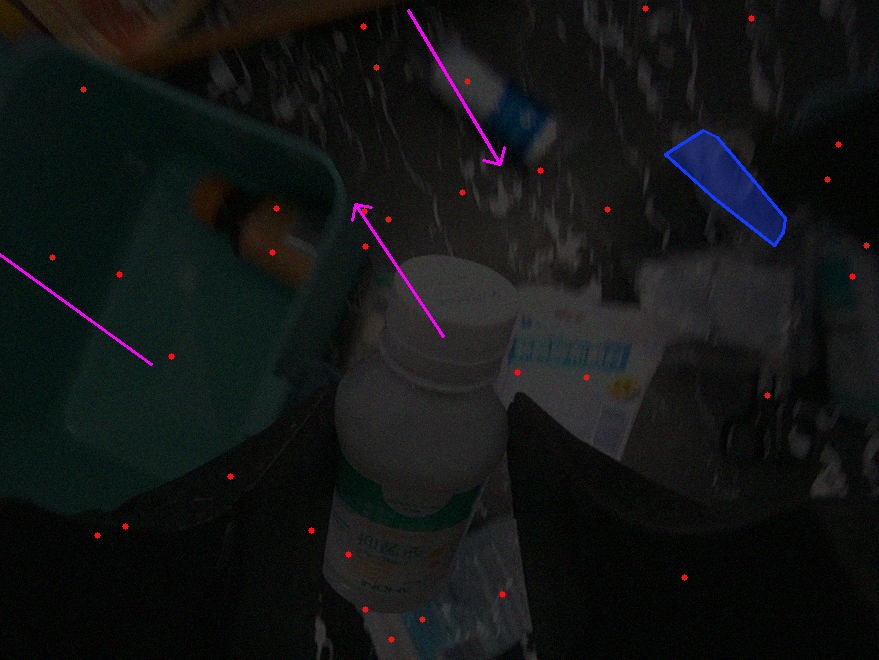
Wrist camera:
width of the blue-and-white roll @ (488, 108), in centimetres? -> Maybe 3.2 centimetres.
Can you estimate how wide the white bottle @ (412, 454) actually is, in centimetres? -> Around 4.1 centimetres, I'd say.
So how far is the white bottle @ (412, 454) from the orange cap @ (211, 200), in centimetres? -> Roughly 24.9 centimetres.
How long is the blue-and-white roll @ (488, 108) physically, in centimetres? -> It's about 8.6 centimetres long.
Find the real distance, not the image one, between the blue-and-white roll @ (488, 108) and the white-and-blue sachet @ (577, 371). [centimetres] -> My estimate is 16.5 centimetres.
